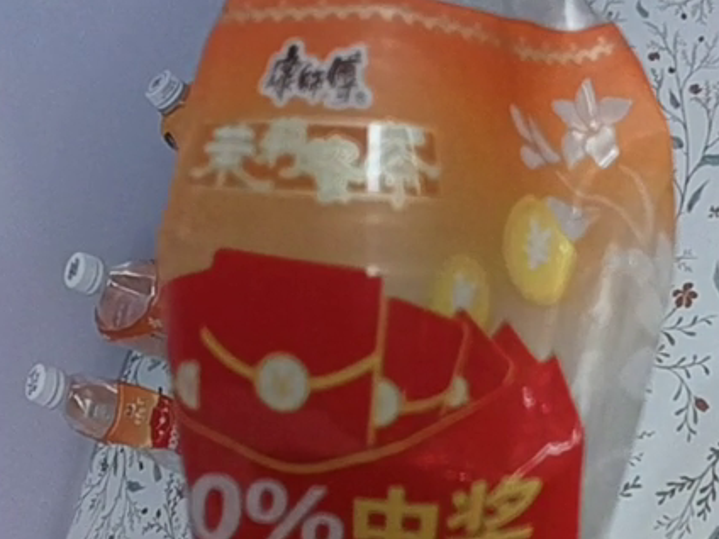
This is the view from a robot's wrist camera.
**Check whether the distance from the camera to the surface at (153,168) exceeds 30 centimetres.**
Yes.

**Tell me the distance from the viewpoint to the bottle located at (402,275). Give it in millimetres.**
44 millimetres.

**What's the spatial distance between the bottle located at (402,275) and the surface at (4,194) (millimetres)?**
648 millimetres.

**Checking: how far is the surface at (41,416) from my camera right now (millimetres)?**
594 millimetres.

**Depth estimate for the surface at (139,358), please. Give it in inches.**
25.7 inches.

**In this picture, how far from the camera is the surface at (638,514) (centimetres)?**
31.4 centimetres.

